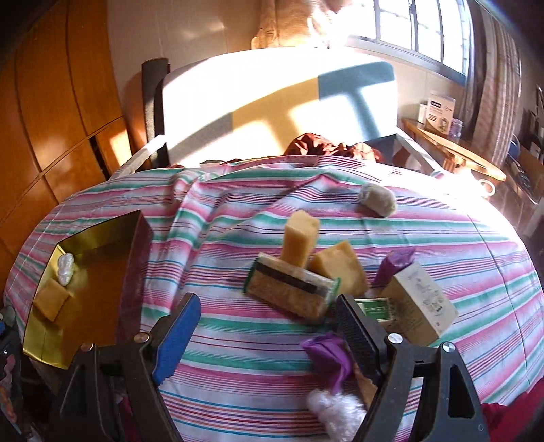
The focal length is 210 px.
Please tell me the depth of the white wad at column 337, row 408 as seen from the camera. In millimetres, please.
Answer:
~129 mm
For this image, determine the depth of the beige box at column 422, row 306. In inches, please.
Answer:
~7 in
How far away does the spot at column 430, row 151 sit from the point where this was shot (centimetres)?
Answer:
~69 cm
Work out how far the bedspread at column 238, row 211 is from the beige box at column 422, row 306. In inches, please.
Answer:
~13 in
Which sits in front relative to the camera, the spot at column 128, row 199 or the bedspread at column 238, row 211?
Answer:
The bedspread at column 238, row 211
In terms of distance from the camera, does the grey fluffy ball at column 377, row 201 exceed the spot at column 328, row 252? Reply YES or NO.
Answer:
YES
